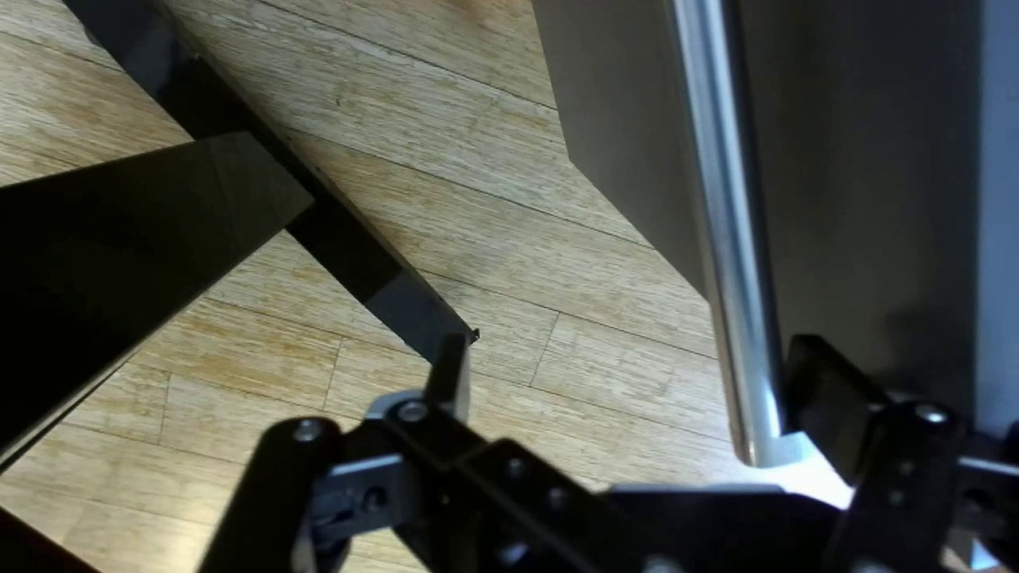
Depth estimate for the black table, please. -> approx. 30.9 cm
